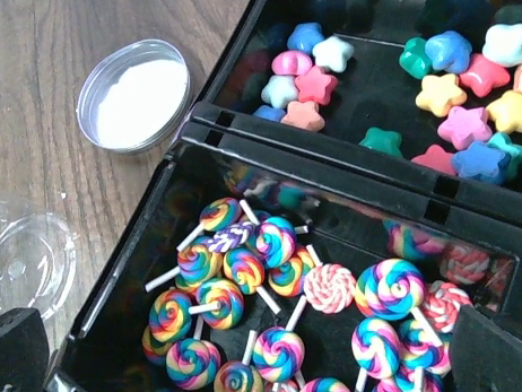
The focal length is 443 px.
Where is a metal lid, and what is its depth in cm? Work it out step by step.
Location: (132, 109)
Edges: (103, 147), (168, 42)
Size in the image = sqrt((168 - 103)^2 + (147 - 42)^2) = 123 px
Physical size ≈ 8.7 cm
Depth = focal length * physical size / size in the image = 443 * 8.7 / 123 = 31.3 cm
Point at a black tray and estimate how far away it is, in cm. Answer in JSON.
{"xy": [356, 192], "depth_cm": 15.4}
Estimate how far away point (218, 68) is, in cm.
26.2
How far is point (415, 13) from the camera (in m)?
0.230
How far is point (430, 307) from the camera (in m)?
0.190
